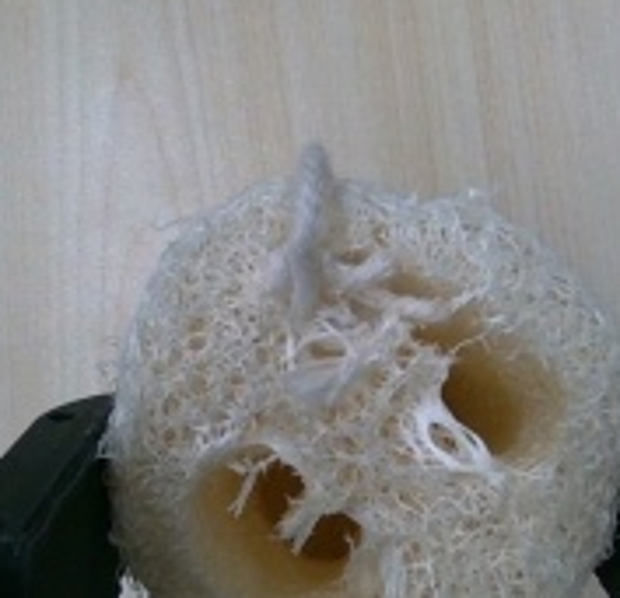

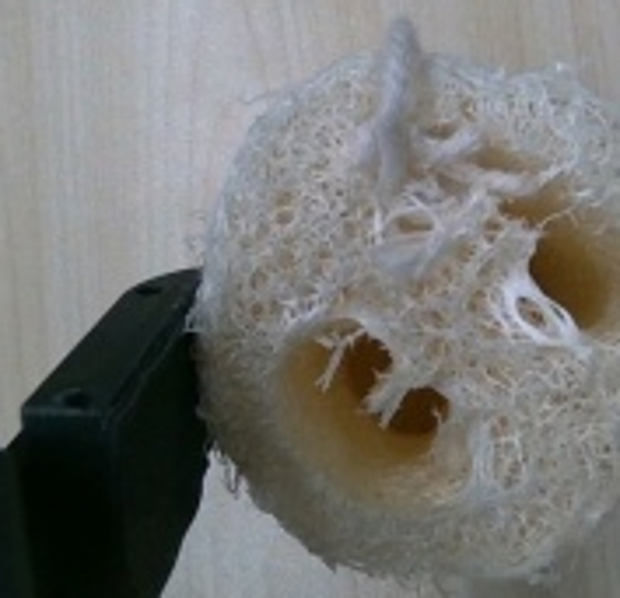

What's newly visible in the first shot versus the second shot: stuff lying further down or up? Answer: up
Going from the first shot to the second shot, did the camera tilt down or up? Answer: down
